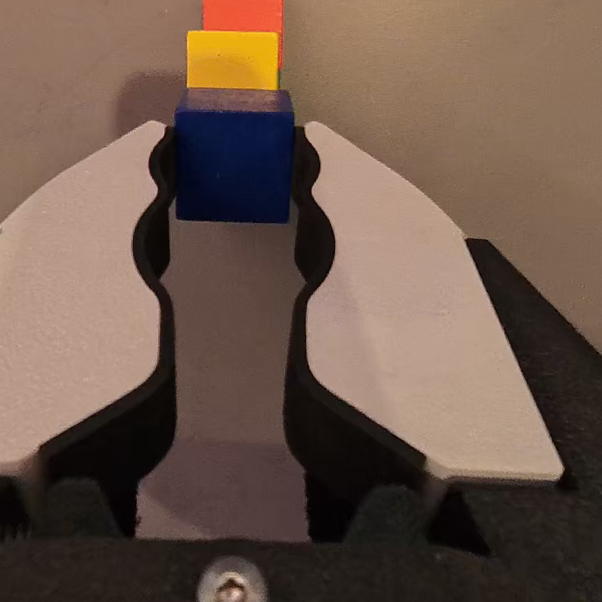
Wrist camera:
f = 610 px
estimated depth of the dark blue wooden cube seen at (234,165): 0.126 metres
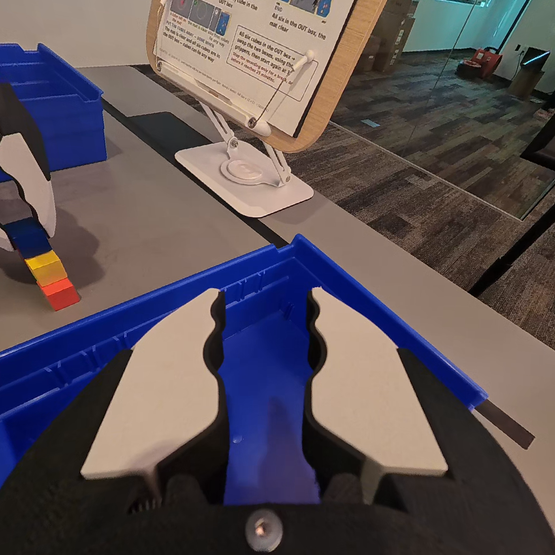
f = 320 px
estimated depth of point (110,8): 2.618 metres
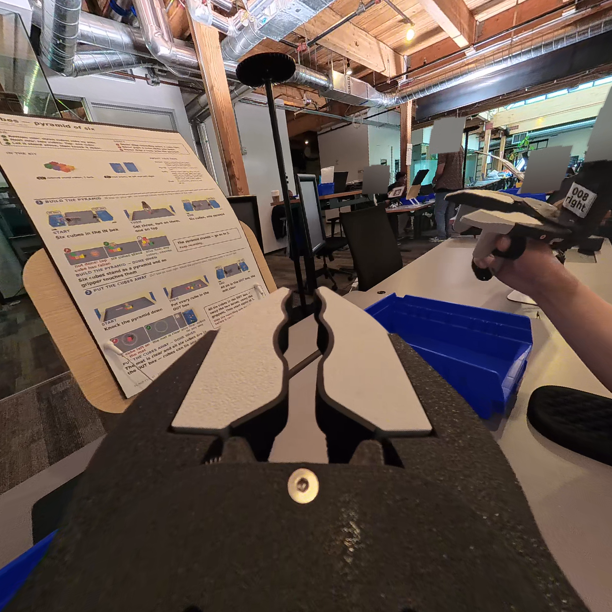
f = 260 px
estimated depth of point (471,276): 1.087 metres
